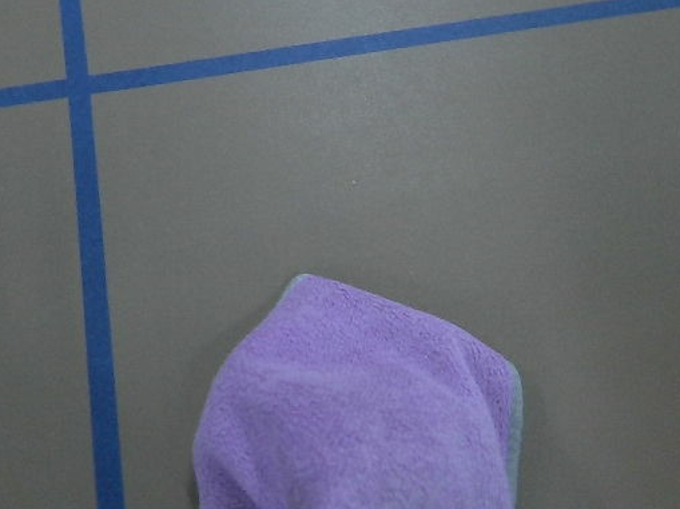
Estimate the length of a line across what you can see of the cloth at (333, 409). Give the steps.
Actual size ≈ 11.8 cm
Endpoints: (203, 409), (521, 409)
Size in the image = 521 - 203 = 318 px
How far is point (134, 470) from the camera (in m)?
0.235
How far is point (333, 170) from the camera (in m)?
0.278
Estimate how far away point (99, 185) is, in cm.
27.2
